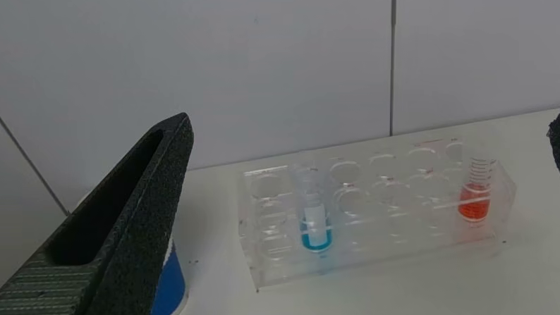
pixel <35, 278> distance from lens	7.6 centimetres
front-most of pixel <100, 224>, pixel <422, 114>	pixel <100, 224>
camera-to-pixel <483, 10> distance	44.9 centimetres
viewer distance to pixel <268, 69>	47.7 centimetres
est. distance pixel <378, 306> to pixel <100, 224>	35.0 centimetres
pixel <489, 161> camera range	35.1 centimetres
pixel <378, 306> depth	39.6 centimetres
